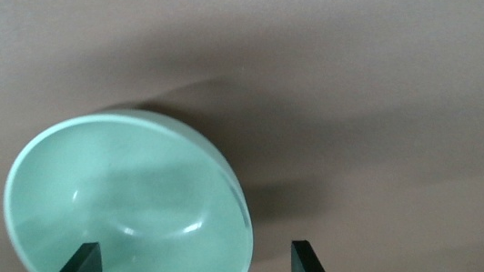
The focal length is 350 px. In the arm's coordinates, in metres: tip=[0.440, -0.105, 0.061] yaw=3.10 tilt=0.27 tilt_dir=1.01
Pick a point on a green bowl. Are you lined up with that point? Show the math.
Green bowl: pixel (132, 219)
Where the gripper would land: (215, 182)
Gap right in the image ≈ -0.059 m
Gap up in the image ≈ -0.033 m
Image right, in the arm's axes = (cos(yaw), sin(yaw)) = (cos(3.10), sin(3.10)) = (-0.999, 0.042)
Image up, in the arm's axes = (-sin(yaw), cos(yaw)) = (-0.042, -0.999)
Move = gap right × image right + gap up × image up = -0.059 × (-0.999, 0.042) + (-0.033) × (-0.042, -0.999) = (0.060, 0.030) m
Goal = tip + move = (0.440, -0.105) + (0.060, 0.030) = (0.500, -0.075) m
Distance to move = √(0.060² + 0.030²) = 0.067 m
Lined up (within 0.02 m)? 0.067 ≥ 0.02, so no
